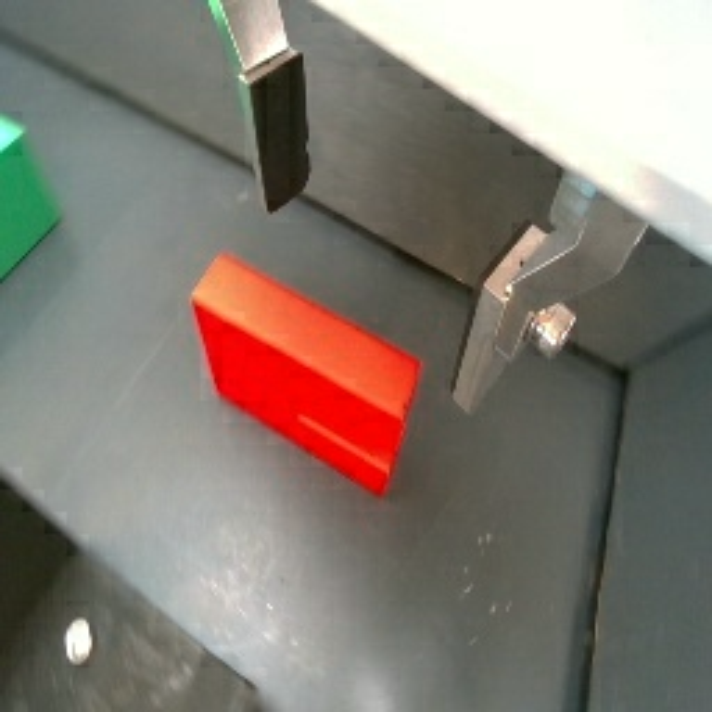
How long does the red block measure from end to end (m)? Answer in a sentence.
I'd put the red block at 0.099 m.
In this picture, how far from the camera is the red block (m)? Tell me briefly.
Looks like 0.181 m.
